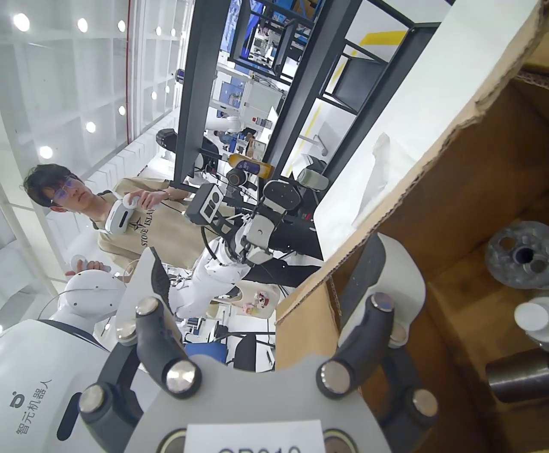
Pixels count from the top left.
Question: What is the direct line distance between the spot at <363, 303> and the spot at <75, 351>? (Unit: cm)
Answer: about 50.7 cm

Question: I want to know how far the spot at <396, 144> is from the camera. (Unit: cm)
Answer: about 40.7 cm

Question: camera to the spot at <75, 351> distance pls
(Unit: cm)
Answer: about 35.4 cm

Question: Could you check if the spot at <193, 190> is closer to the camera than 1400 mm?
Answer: yes

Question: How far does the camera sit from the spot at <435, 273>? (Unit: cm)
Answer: about 26.6 cm

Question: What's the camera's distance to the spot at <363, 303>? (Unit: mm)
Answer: about 75 mm

